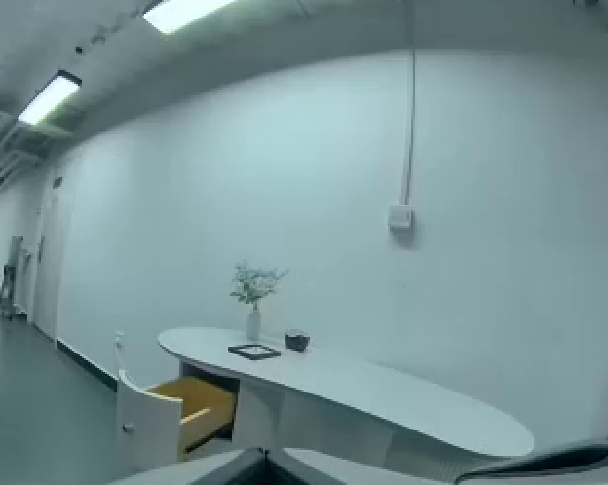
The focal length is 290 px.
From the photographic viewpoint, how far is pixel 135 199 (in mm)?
1940

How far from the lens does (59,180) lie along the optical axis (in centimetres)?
274.8

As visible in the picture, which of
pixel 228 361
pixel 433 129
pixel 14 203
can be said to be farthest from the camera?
pixel 14 203

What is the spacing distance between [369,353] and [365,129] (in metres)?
0.974

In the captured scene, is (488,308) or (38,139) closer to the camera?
(488,308)

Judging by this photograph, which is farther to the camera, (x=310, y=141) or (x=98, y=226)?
(x=98, y=226)

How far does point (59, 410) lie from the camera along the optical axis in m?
1.187

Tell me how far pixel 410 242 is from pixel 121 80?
2.773m

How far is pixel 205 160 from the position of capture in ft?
5.608

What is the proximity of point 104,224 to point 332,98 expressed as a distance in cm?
191.2

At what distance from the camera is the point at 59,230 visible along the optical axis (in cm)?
249.0

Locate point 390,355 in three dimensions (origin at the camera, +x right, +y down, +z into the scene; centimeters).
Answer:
(34.5, 42.3, 107.2)

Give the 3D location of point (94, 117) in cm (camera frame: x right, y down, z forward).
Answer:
(-211.0, -142.3, 262.1)

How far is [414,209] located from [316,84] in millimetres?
845

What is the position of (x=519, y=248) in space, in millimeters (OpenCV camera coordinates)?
(789, -10, 996)

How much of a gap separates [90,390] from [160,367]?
2.268 ft

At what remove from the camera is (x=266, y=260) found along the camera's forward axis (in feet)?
4.544

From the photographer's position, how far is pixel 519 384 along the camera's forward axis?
2.869ft

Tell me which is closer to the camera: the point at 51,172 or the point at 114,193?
the point at 114,193

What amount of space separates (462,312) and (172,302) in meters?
1.463

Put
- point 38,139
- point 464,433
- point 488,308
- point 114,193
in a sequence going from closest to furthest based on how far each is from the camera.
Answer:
point 464,433, point 488,308, point 114,193, point 38,139

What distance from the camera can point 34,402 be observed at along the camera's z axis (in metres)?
1.161

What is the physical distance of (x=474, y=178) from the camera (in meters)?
1.120
